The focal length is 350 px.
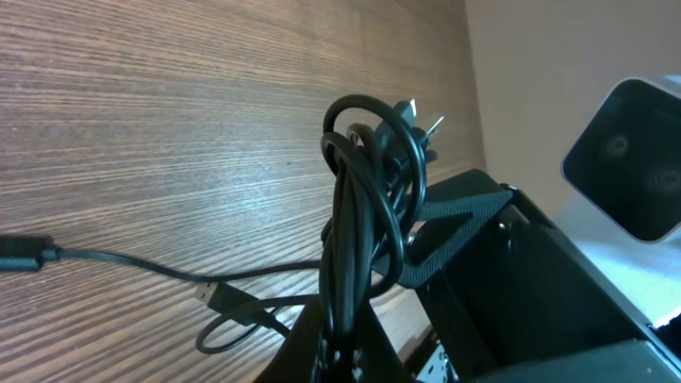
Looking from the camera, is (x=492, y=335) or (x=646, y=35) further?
(x=646, y=35)

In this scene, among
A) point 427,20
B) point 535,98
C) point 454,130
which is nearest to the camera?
point 427,20

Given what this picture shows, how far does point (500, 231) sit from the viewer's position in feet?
0.49

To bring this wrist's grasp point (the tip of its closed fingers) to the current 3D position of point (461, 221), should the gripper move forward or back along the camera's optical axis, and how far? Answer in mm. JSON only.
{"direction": "forward", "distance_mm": 52}

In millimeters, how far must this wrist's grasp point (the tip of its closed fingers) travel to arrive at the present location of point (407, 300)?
388

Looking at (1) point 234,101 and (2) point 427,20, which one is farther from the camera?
(2) point 427,20

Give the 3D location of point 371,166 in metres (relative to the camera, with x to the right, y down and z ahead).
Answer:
(0.009, -0.007, 0.098)

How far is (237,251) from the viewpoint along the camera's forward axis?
0.844ft

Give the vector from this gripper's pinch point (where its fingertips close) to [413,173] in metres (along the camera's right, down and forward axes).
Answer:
(0.023, -0.039, 0.011)

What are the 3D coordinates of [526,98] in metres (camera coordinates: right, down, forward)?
(0.393, -0.200, 0.729)

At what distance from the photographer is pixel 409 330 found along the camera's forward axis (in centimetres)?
45.6

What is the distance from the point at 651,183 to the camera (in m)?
0.11

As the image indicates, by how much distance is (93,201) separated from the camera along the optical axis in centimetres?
18.7

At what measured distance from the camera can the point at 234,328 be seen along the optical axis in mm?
251

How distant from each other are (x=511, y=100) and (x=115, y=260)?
2.570 ft

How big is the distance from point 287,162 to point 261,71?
7.9 cm

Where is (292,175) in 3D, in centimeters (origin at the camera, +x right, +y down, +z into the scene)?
(-4.4, -1.6, 30.8)

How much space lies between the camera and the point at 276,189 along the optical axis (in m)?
0.29

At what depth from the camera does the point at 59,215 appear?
17.5 centimetres

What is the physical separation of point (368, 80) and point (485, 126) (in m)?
0.47

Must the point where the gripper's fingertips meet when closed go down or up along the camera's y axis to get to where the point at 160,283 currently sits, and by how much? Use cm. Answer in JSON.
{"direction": "down", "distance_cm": 2.3}

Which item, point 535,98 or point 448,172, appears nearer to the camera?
point 448,172

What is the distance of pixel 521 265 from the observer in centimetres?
13.6

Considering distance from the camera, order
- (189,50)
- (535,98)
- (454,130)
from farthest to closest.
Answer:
(535,98)
(454,130)
(189,50)

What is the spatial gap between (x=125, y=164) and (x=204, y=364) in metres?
0.14

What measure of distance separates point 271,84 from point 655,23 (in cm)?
70.2

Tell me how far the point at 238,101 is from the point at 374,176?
205mm
